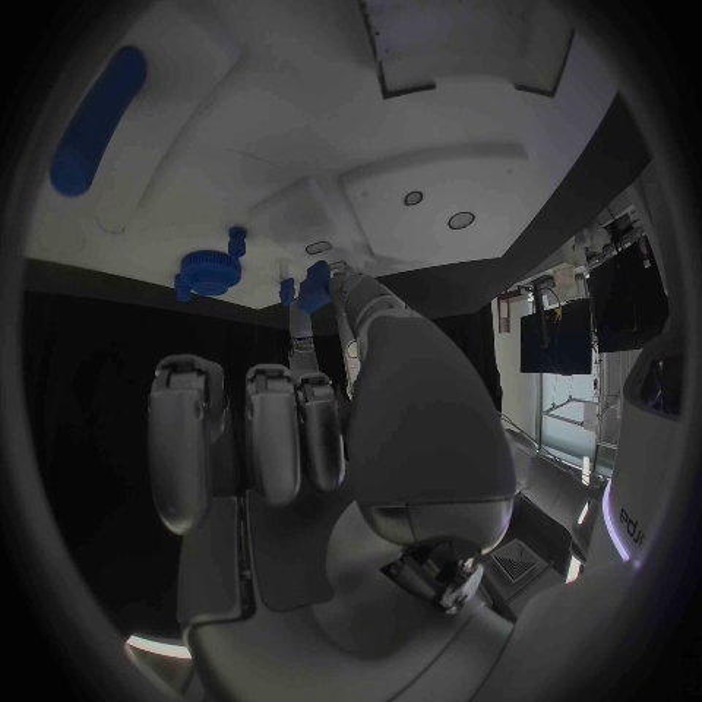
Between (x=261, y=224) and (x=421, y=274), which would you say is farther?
(x=421, y=274)

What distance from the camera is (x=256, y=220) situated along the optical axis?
114 millimetres

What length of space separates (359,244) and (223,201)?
116 millimetres

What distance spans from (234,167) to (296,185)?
3.7 centimetres

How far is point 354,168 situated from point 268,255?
0.111m

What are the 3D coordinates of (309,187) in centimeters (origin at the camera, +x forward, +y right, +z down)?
(9.9, -2.1, -7.6)

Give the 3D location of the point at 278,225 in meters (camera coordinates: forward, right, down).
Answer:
(0.125, -0.047, -0.071)

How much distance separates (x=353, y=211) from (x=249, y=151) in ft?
0.257

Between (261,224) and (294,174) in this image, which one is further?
(261,224)

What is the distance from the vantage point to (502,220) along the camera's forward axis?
0.121 metres

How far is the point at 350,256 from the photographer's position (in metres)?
0.186

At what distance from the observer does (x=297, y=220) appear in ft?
0.405

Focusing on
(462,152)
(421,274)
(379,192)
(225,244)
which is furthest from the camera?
(421,274)

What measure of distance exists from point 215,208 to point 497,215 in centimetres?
20.8

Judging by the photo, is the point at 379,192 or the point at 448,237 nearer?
the point at 379,192

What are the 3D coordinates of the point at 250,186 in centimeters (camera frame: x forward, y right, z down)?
(9.4, -5.6, -7.9)

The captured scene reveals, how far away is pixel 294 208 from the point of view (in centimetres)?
11.1

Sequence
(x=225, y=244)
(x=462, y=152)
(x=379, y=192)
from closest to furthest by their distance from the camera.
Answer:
(x=462, y=152)
(x=379, y=192)
(x=225, y=244)

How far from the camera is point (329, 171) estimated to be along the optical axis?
3.78 inches

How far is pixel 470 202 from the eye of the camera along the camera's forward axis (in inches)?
4.21

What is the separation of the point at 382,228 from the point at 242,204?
4.02 inches

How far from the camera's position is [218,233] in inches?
4.90

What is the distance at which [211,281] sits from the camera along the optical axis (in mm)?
153
